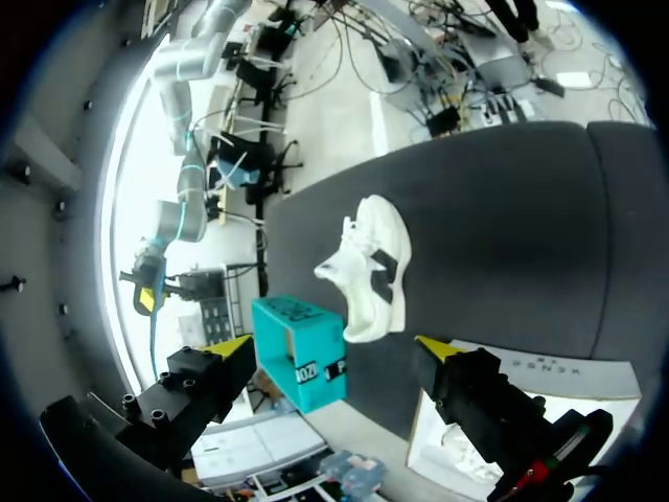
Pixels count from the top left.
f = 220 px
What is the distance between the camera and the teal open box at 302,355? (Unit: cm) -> around 51.5 cm
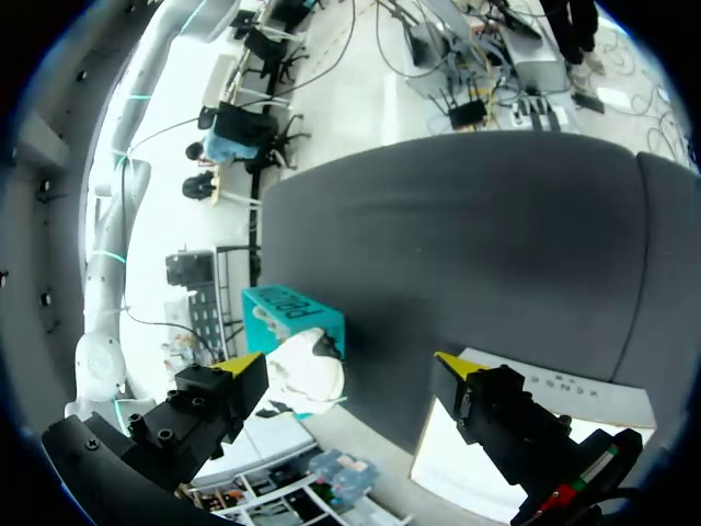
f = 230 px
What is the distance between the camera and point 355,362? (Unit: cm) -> around 56.2 cm
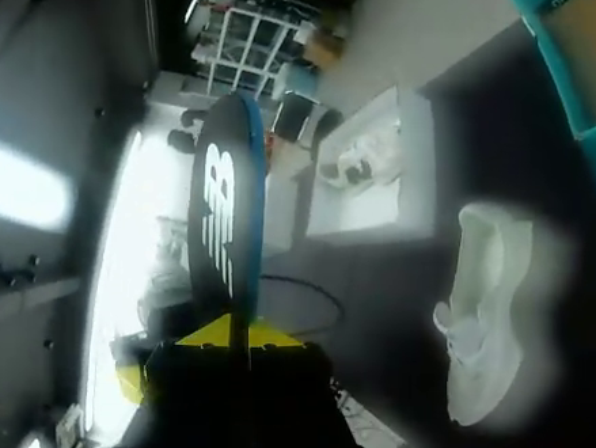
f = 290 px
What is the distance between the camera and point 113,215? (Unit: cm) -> around 384.3 cm
